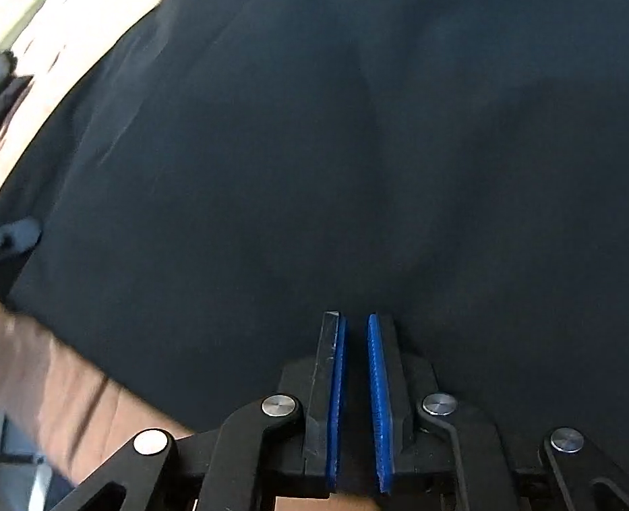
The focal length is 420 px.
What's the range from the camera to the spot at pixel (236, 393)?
13.4 centimeters, roughly.

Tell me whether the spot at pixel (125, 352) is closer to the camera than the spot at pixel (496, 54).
No.

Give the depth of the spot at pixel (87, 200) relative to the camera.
It's 20.5 centimeters away.

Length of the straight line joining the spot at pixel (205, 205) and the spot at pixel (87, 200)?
It comes to 9.3 centimeters.

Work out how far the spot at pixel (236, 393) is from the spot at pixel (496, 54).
About 15.0 centimeters apart.

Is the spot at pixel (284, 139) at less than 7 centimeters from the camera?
No.

